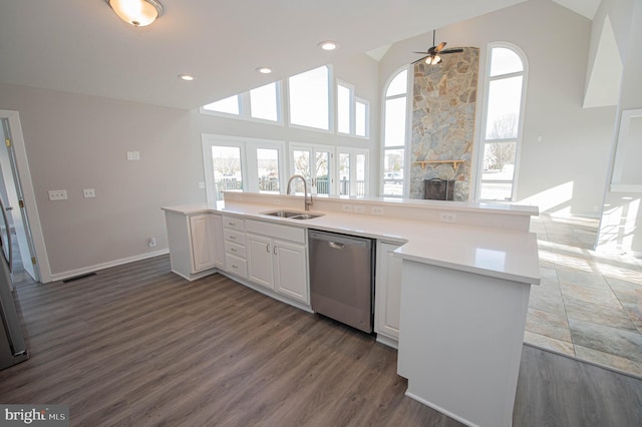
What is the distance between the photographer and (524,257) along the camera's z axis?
1.36 m

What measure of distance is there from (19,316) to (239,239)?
7.06 feet

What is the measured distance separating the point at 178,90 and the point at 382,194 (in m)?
7.39

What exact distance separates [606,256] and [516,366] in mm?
4258

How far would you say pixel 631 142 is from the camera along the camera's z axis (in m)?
3.91

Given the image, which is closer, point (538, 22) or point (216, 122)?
point (216, 122)

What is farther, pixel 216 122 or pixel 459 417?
pixel 216 122

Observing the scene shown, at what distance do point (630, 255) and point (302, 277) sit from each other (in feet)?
16.2

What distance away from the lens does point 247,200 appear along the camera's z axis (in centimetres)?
384

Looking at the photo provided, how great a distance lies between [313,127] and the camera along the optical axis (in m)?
6.88

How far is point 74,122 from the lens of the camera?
11.1 ft

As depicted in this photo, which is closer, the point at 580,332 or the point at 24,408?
the point at 24,408

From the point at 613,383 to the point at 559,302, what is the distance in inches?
44.8

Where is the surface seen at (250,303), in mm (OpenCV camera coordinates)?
(-729, 926, 2682)

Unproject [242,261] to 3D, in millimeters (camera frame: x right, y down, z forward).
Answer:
(-896, 542, 2961)

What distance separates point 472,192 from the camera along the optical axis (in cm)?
773

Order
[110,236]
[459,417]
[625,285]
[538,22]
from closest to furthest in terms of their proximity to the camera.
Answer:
[459,417] < [625,285] < [110,236] < [538,22]

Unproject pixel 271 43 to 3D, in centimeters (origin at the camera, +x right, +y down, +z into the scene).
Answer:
(-42, -144, 220)

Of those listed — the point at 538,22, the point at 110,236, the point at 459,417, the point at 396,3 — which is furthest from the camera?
the point at 538,22

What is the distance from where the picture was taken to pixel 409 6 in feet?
5.69

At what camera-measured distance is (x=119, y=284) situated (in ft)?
10.4

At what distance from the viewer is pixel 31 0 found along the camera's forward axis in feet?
5.08

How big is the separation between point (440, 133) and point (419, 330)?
7.91 metres
